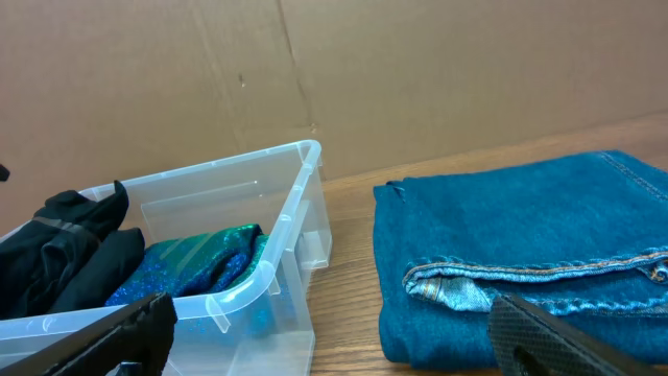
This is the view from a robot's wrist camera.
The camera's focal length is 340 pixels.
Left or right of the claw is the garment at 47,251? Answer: left
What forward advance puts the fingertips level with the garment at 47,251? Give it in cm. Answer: approx. 24.5 centimetres
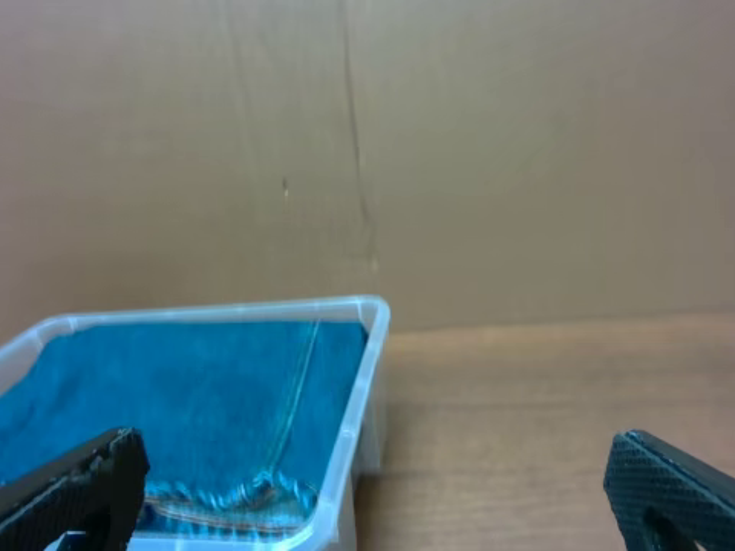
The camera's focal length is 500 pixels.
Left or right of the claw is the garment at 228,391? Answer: left
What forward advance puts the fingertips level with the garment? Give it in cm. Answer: approx. 24.5 centimetres
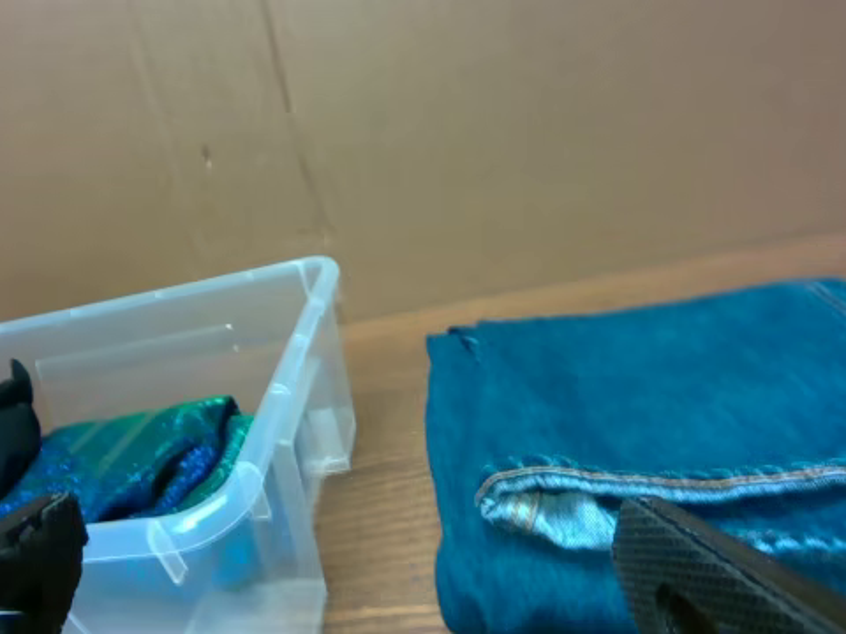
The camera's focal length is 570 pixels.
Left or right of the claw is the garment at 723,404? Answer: right
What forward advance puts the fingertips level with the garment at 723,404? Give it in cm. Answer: approx. 18.8 centimetres
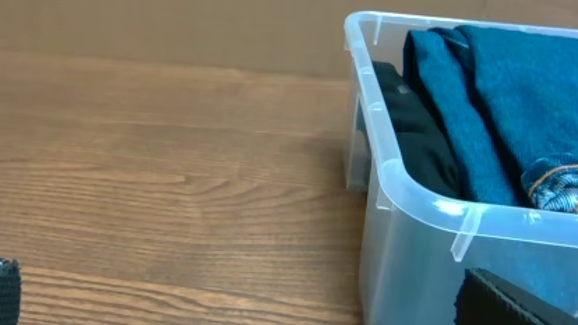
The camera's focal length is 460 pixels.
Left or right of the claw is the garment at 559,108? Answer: right
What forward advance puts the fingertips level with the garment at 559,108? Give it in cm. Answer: approx. 18.0 centimetres
